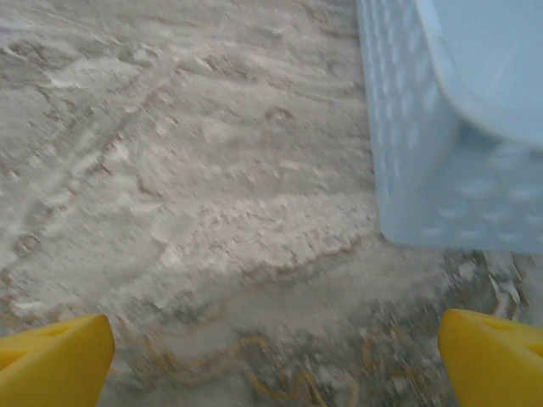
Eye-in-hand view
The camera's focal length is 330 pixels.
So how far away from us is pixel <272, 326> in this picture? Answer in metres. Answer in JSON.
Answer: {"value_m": 0.126}
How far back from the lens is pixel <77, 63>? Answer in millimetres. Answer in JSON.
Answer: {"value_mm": 208}
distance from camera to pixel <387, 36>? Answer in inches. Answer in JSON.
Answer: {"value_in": 5.7}
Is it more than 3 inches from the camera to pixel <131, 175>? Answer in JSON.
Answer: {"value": true}
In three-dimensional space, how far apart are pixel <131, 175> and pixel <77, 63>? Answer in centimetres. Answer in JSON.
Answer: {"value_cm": 10.4}
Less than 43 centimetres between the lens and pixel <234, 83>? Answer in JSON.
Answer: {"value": true}
